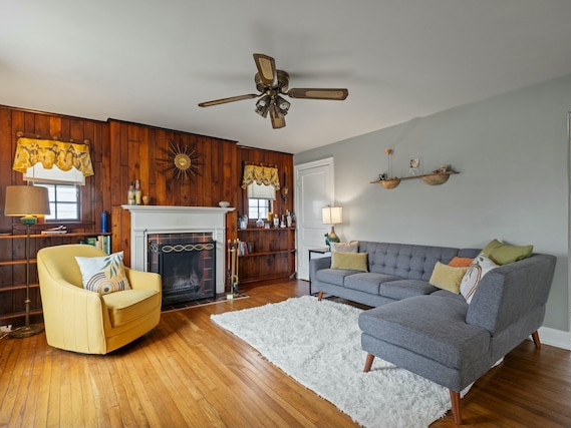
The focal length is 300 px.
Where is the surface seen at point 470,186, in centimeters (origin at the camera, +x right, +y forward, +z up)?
(218, 351, 32)

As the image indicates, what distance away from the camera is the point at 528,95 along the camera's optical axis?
3036 mm

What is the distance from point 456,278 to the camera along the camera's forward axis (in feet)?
9.98

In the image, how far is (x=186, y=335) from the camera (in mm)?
3129

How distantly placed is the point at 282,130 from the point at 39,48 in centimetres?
287

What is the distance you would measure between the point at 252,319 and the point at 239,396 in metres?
1.43

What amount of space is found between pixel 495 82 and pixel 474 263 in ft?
5.87

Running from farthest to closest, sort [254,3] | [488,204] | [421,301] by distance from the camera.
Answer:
[488,204]
[421,301]
[254,3]

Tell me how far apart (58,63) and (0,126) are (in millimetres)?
1689

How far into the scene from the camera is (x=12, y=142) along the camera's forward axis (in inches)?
140

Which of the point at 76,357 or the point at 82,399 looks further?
the point at 76,357

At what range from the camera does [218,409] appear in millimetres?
1919

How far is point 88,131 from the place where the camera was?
4017mm

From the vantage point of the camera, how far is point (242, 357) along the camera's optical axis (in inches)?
103

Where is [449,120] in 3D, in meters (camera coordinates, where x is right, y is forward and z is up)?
(2.02, 3.69, 1.15)

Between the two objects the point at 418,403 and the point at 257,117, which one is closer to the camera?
the point at 418,403

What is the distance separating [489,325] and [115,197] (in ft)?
13.9

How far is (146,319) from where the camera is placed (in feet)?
9.83

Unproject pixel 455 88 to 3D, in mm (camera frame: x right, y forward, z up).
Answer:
(1752, 3078, 1295)

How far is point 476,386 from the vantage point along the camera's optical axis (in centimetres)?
215

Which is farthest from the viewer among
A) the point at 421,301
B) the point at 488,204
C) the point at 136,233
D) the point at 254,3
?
the point at 136,233

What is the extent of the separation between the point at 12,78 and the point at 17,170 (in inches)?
47.3

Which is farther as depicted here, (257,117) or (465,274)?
(257,117)
